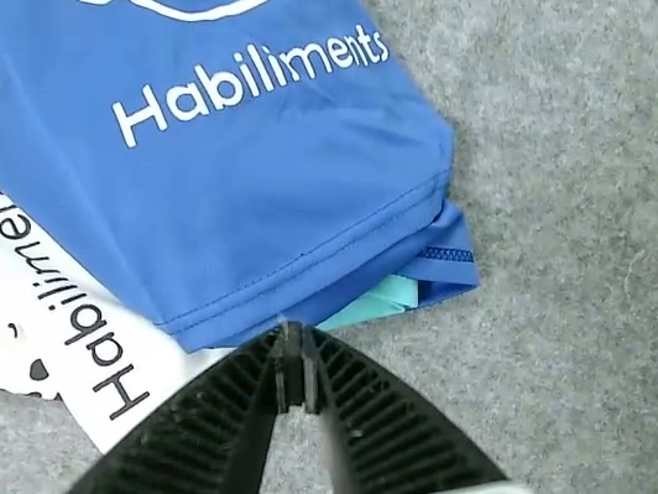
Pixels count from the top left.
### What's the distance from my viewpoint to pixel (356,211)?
Somewhere near 23 centimetres.

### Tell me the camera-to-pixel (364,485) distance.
Around 8 centimetres.

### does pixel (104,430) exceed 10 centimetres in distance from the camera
yes

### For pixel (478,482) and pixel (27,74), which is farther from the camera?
The farther one is pixel (27,74).

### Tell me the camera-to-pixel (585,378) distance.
29 centimetres.

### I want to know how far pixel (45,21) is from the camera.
22 centimetres from the camera.

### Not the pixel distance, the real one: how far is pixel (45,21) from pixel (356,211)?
Looks like 14 centimetres.

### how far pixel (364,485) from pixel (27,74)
Looks like 21 centimetres.

